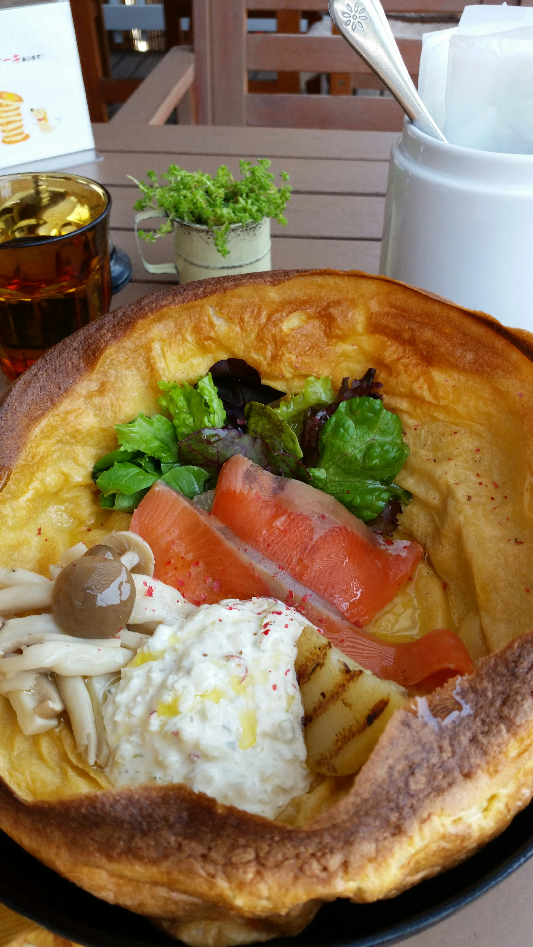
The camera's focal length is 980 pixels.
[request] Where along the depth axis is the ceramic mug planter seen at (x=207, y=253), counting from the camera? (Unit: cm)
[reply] 59.6
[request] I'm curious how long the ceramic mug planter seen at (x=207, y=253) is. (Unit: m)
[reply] 0.080
